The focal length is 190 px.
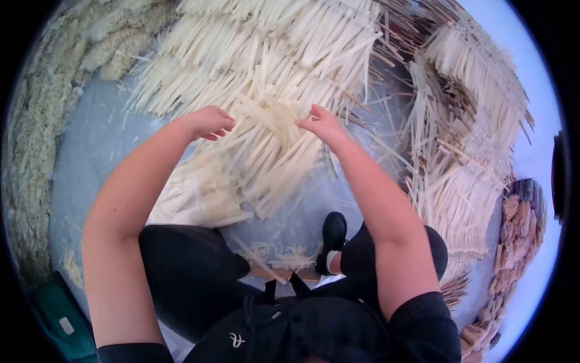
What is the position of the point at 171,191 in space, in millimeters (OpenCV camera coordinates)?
(-366, 43, 521)

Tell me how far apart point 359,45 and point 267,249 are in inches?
34.50

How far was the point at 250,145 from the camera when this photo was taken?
0.636m

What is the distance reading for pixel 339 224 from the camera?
65.2 cm

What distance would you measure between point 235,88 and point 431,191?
93.7 centimetres

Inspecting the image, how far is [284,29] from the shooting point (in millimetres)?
571

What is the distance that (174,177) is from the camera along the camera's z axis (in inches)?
21.10

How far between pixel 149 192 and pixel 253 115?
47.9cm

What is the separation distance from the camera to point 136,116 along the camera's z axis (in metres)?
0.632

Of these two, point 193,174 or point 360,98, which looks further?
point 360,98

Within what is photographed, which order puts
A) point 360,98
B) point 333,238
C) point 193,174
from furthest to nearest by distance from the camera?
1. point 360,98
2. point 333,238
3. point 193,174

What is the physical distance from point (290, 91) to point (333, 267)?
2.112 ft

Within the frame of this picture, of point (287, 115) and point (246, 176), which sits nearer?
point (287, 115)

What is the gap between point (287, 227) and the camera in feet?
2.205

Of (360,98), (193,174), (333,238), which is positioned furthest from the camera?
(360,98)

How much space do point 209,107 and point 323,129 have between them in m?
0.225

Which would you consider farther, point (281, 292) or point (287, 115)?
point (281, 292)

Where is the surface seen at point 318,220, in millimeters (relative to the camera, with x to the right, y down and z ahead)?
(134, 162, 693)

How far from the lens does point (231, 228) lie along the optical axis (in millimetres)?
637

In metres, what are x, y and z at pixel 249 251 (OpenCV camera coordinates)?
(-0.128, 0.270, 0.642)

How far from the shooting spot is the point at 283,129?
1.966 feet

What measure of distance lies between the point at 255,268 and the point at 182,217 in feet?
1.069

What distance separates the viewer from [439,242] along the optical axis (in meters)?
0.262
